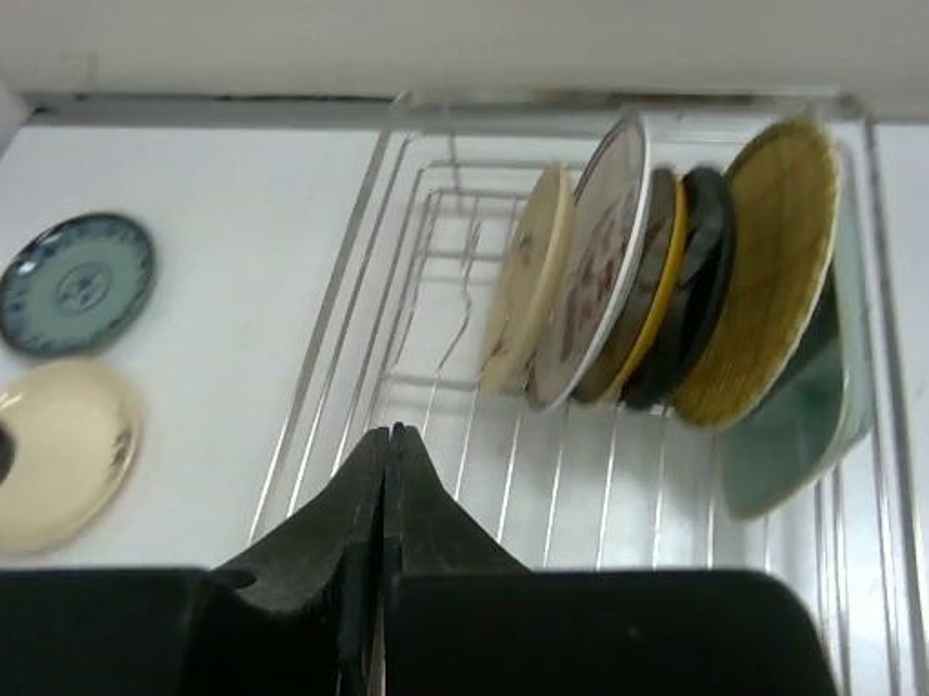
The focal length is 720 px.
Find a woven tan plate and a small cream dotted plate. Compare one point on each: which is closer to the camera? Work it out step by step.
Woven tan plate: at (773, 260), depth ≈ 35.1 cm
Small cream dotted plate: at (528, 286), depth ≈ 40.9 cm
Comparison: 35.1 < 40.9
Closer: woven tan plate
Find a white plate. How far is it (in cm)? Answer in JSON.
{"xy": [606, 248], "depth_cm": 37.5}
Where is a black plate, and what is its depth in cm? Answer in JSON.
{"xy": [709, 277], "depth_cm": 35.9}
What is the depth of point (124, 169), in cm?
69.9
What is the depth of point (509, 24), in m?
0.59
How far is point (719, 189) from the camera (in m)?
0.37
